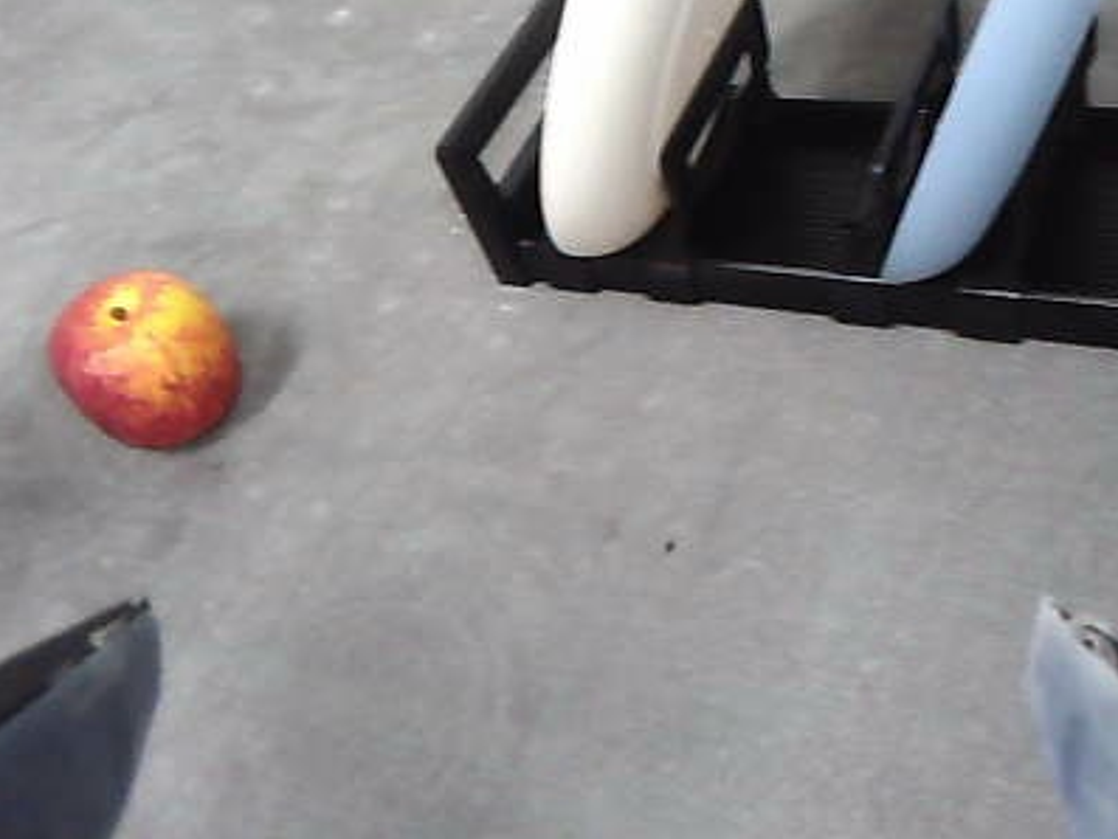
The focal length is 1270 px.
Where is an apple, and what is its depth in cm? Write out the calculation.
Pixel: (142, 353)
Edge pixels: (81, 292), (215, 426)
Apparent size = sqrt((215 - 81)^2 + (426 - 292)^2) = 190 px
True size: about 7.9 cm
Distance from the camera = focal length * true size / apparent size = 1270 * 7.9 / 190 = 52.8 cm
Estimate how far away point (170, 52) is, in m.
0.794
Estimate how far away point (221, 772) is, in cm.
44.9
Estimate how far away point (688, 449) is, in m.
0.485
